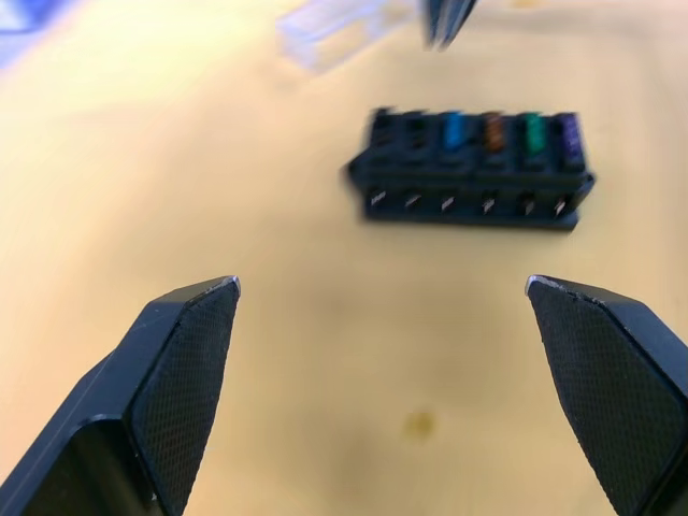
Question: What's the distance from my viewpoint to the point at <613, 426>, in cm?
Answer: 7.0 centimetres

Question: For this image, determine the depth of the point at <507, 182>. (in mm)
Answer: 169 millimetres

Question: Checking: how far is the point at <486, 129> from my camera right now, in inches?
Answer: 6.9 inches

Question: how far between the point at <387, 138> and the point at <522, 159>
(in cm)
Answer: 5.5 centimetres

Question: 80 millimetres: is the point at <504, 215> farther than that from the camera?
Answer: Yes

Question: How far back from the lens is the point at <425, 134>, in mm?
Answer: 180 millimetres

